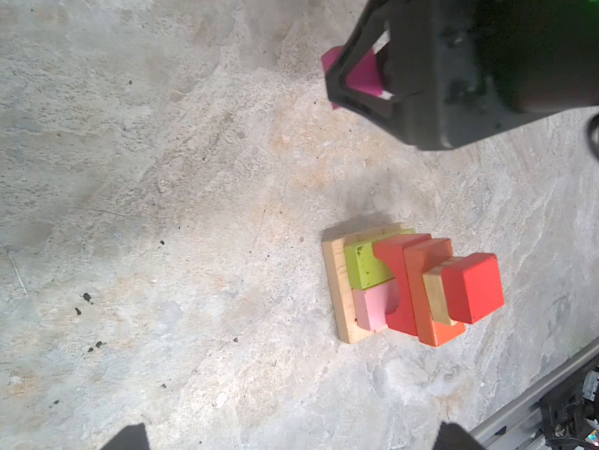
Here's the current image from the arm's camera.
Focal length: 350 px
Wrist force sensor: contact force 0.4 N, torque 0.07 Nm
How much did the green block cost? Can't tell from the photo.
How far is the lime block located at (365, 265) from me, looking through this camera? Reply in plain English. Close to 255mm.
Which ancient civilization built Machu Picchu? The Inca
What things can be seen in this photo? A stack of colored toy blocks, a magenta block in a dark gripper-like part, and a mottled gray surface with small dark specks.
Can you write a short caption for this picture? Colorful toy blocks stacked on a mottled gray surface beneath a dark mechanical part.
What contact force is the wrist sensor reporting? The wrist sensor reports a contact force of 0.4 N.
